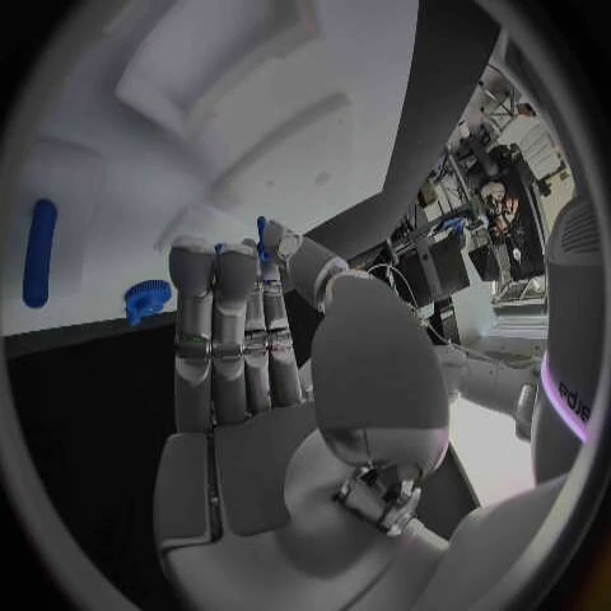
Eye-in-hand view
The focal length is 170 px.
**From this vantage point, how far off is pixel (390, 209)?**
0.31 metres

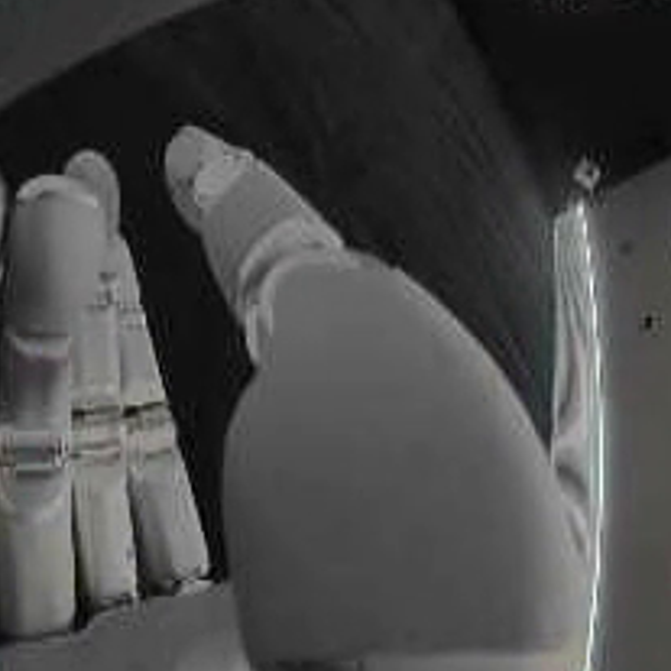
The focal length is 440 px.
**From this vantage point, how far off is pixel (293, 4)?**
1.16 metres

